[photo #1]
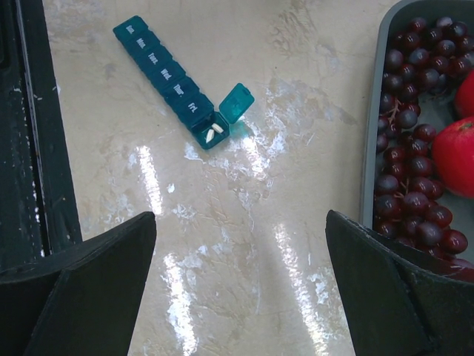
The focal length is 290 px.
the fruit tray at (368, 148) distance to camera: 26.8cm
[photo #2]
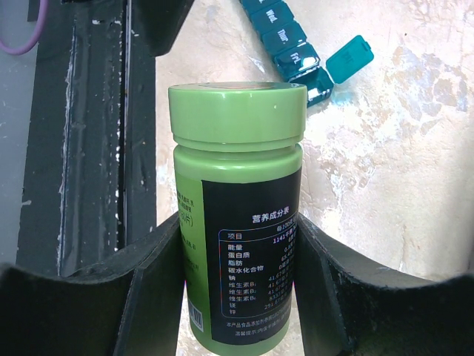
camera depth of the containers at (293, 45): 28.8cm
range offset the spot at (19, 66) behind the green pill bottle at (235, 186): 26.1cm
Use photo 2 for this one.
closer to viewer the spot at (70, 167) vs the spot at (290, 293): the spot at (290, 293)
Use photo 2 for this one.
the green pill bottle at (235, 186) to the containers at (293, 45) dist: 24.5cm
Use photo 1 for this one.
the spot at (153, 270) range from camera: 30.3cm
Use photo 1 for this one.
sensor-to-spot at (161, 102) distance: 35.7cm
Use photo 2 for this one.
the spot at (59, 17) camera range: 36.1cm
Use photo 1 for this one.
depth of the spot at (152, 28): 38.9cm
